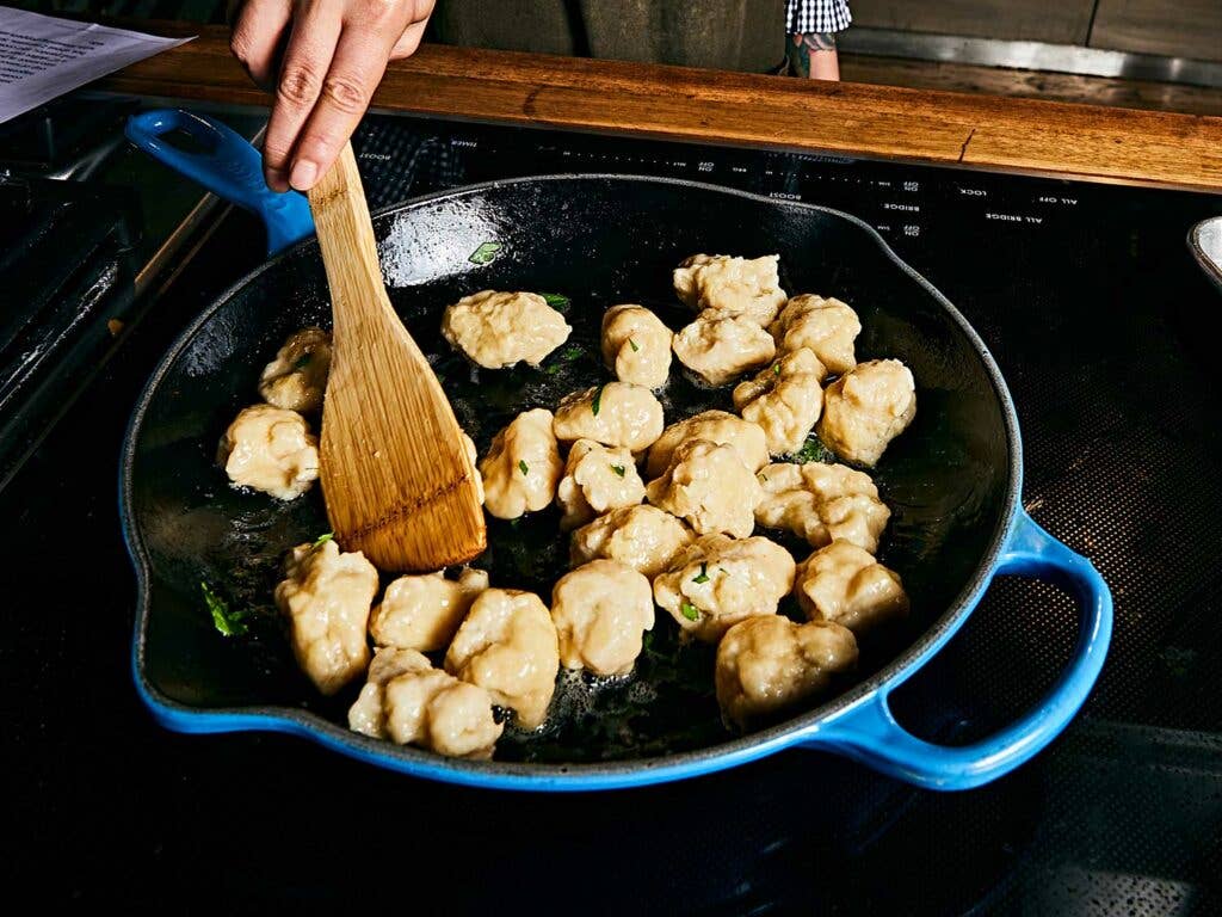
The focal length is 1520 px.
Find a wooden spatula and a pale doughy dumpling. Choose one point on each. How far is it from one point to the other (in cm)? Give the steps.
Wooden spatula: pixel (387, 408), depth ≈ 53.2 cm
Pale doughy dumpling: pixel (327, 611), depth ≈ 49.6 cm
Gap across the image ≈ 6.9 cm
Depth gap = 53.2 − 49.6 = 3.6 cm
Distance = √(gap across the image² + depth gap²) = √(6.9² + 3.6²) = 7.8 cm
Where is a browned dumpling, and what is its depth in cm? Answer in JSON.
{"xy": [777, 666], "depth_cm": 47.5}
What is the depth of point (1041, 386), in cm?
61.5
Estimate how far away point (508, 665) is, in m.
0.481
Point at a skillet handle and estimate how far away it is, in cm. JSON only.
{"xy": [1013, 740], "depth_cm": 42.6}
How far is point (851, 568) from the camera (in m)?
0.510
